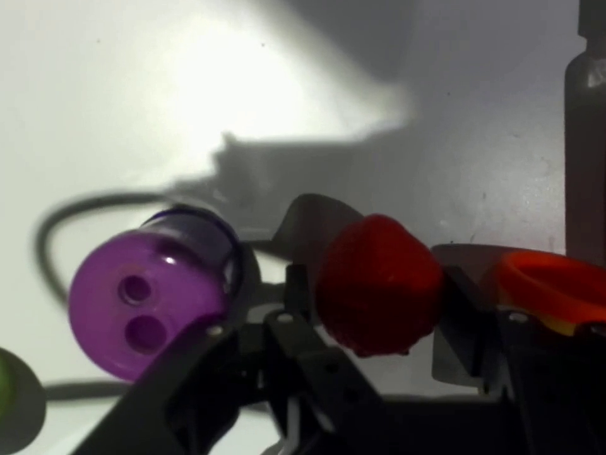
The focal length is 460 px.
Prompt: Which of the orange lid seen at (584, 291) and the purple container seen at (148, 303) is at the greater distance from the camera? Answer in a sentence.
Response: Between the orange lid seen at (584, 291) and the purple container seen at (148, 303), the object deeper in the scene is the orange lid.

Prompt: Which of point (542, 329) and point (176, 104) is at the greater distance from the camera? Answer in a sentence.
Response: Between point (542, 329) and point (176, 104), the object deeper in the scene is point (176, 104).

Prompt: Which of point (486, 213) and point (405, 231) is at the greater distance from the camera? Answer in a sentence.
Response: Between point (486, 213) and point (405, 231), the object deeper in the scene is point (486, 213).

